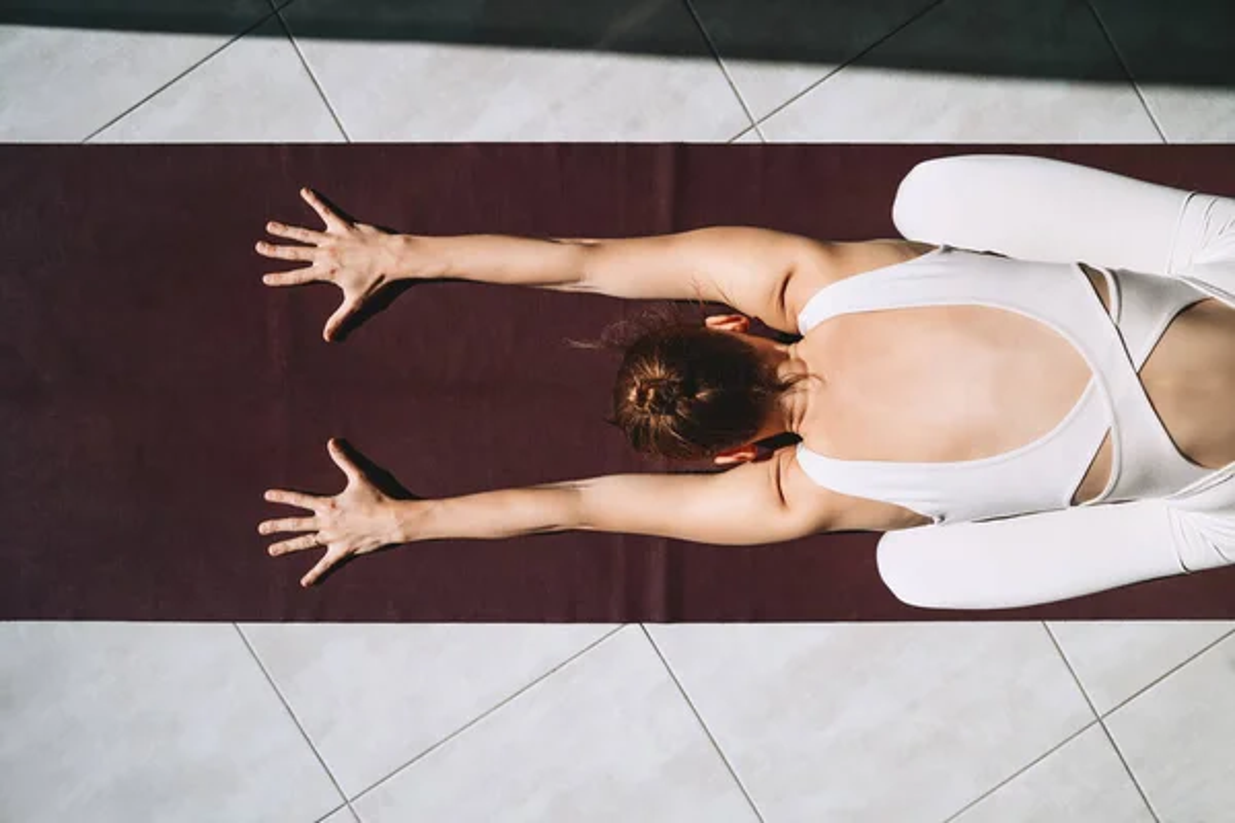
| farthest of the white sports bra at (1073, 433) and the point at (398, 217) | point at (398, 217) |
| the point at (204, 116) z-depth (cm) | 205.7 |
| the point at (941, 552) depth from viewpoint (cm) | 179.1 |
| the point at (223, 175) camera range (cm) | 191.9 |
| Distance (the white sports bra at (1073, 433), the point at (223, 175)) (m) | 1.153 |
